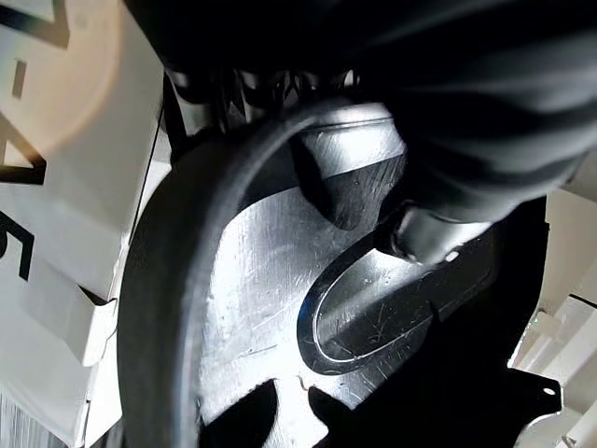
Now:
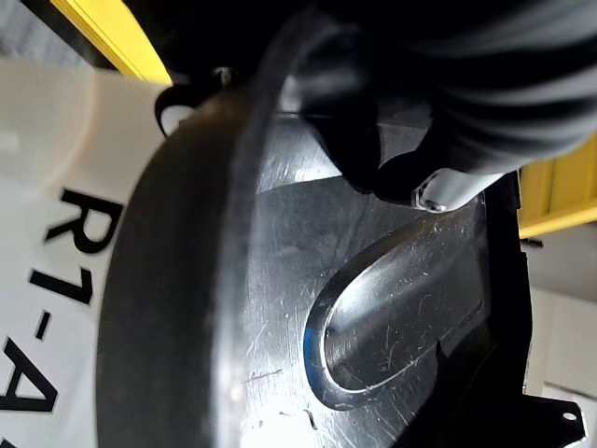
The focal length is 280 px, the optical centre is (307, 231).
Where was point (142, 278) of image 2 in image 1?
on the gripper
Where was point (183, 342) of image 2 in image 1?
on the gripper
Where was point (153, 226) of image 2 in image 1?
on the gripper
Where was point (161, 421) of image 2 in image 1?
on the gripper
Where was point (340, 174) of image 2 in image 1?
moved
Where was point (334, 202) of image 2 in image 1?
moved
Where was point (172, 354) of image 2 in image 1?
on the gripper
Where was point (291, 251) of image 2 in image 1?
moved
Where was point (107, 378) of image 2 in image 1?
on the gripper
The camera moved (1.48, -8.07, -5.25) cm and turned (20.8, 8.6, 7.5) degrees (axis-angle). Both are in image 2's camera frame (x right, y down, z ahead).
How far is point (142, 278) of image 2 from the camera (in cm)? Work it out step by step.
In image 1: it moves with the camera, so can't triangulate
Depth by eye ≈ 4.4 cm
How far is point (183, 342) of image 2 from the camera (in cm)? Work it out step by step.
In image 1: it moves with the camera, so can't triangulate
Depth by eye ≈ 3.1 cm
